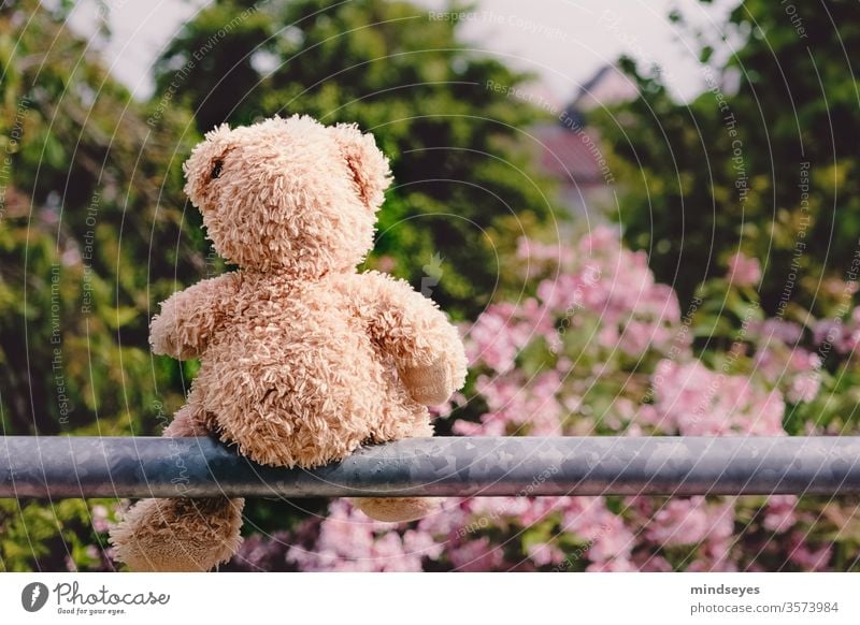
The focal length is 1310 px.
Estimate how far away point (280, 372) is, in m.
0.883
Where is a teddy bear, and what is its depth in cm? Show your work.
Location: (291, 329)
Edges: (224, 561), (333, 126)
Size in the image = √((333 − 224)² + (561 − 126)²) = 448 px
Real size ≈ 31.0 cm
Depth = focal length × real size / size in the image = 1310 × 31.0 / 448 = 90.6 cm
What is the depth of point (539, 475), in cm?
89.0
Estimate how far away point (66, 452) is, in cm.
87.0
